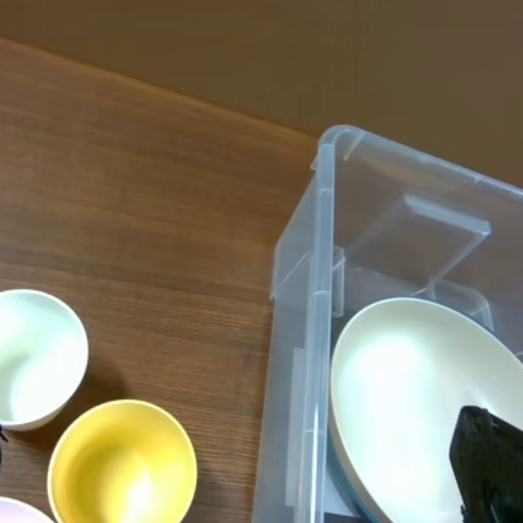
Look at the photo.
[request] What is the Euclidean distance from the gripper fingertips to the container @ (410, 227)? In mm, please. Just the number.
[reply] 365
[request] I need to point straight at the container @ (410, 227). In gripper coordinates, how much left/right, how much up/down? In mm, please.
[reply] right by 159; down by 83
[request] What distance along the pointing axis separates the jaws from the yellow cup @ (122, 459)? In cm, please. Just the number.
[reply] 15.4
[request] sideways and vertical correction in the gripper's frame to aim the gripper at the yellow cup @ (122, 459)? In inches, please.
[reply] left by 2.8; down by 7.3
